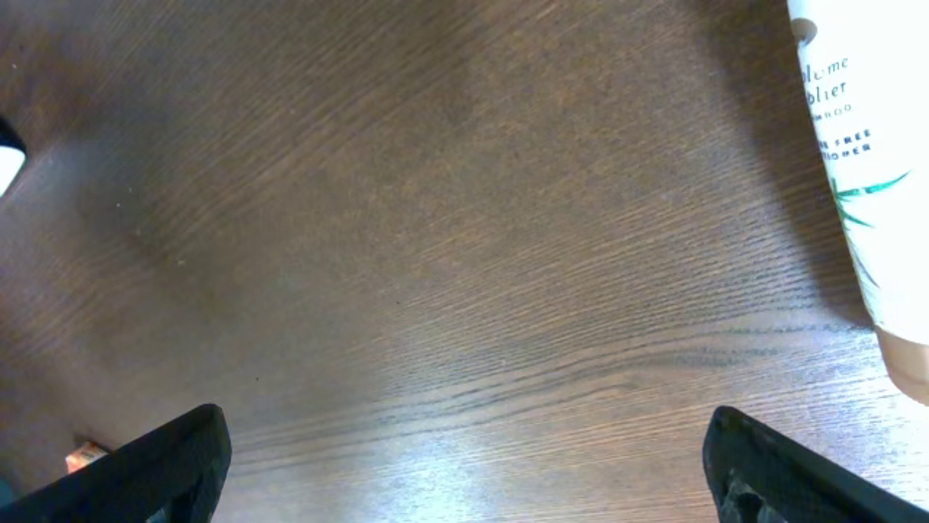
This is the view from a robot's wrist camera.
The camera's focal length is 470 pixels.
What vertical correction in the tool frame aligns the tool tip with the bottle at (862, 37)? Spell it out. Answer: Three inches up.
